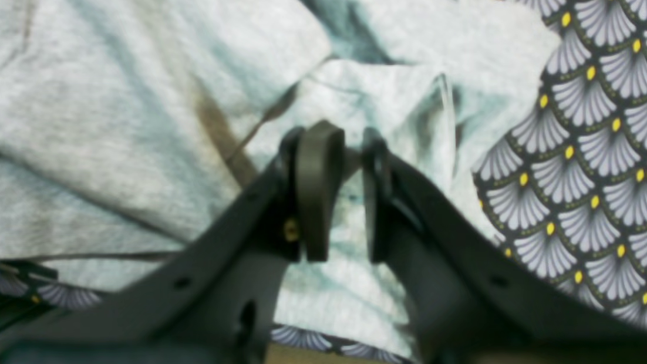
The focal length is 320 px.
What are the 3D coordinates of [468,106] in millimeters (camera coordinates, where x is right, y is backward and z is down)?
(54, -115, -28)

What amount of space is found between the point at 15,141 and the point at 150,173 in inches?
2.10

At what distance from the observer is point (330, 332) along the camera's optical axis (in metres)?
0.161

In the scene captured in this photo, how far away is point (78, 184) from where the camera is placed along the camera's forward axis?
0.140 meters

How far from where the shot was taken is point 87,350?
43 mm

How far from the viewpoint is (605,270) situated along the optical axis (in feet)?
0.517

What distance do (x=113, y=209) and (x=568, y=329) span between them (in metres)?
0.172

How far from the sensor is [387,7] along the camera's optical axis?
123 millimetres

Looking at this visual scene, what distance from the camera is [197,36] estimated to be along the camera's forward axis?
13.7 centimetres

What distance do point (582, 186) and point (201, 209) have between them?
0.184m

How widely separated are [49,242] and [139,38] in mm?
105

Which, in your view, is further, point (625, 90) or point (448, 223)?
point (625, 90)

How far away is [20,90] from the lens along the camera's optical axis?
14.0 cm

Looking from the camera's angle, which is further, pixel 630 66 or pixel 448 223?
pixel 630 66

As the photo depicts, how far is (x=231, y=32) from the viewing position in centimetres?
13.3

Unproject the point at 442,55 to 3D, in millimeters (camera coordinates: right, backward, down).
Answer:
(46, -119, -49)

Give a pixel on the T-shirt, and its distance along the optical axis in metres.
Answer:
(115, 78), 0.140 metres
